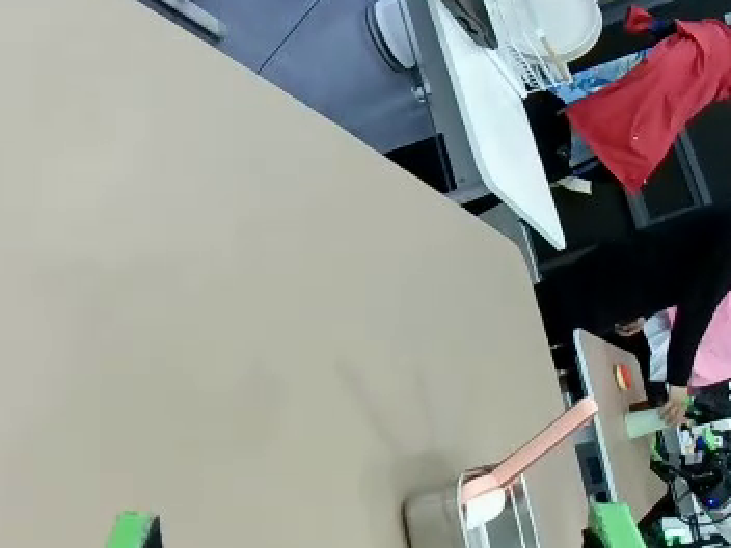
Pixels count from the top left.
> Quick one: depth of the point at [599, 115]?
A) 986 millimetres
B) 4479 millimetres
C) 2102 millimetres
C
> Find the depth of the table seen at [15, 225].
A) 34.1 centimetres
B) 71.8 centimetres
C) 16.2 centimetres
A
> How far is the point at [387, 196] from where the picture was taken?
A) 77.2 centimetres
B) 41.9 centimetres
A
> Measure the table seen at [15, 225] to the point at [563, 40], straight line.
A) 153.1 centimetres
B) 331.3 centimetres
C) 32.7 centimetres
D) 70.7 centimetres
A
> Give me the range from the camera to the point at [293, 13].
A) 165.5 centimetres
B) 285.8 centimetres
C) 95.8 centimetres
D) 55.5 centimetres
B
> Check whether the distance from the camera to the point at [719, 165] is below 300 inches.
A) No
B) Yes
B
